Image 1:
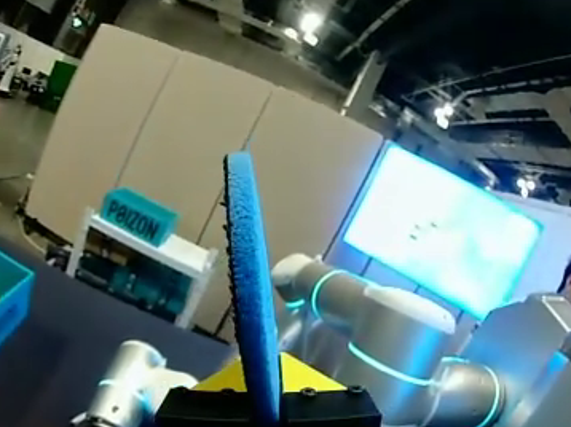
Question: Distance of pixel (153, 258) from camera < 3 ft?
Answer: no

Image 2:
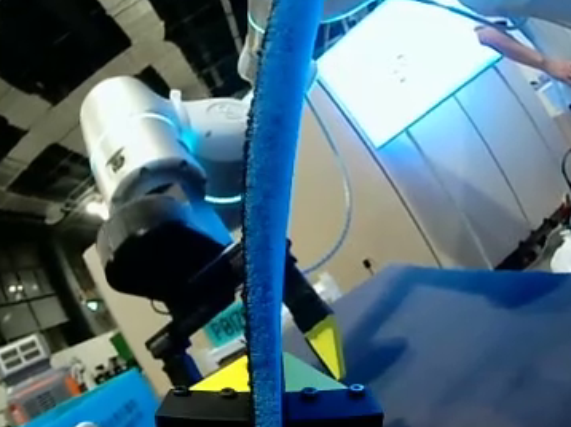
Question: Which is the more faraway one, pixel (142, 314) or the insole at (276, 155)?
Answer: pixel (142, 314)

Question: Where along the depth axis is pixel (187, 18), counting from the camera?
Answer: 15.1 ft

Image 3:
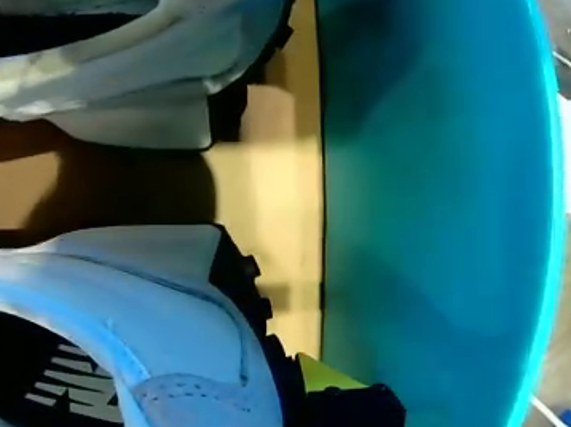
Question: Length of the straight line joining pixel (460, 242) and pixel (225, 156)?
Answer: 0.4 ft

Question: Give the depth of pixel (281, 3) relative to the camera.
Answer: 0.3 ft

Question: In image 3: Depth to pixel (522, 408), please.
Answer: 0.2 ft

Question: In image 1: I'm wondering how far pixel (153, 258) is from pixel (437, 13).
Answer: 15.5 ft

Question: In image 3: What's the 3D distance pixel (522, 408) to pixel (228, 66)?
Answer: 0.5 ft

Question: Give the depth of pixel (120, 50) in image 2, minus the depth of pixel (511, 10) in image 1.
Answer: 5.7 ft

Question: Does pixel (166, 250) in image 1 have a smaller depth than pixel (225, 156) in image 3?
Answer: no

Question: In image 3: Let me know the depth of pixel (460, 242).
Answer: 0.3 ft

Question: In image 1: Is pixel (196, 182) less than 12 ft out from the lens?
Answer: yes

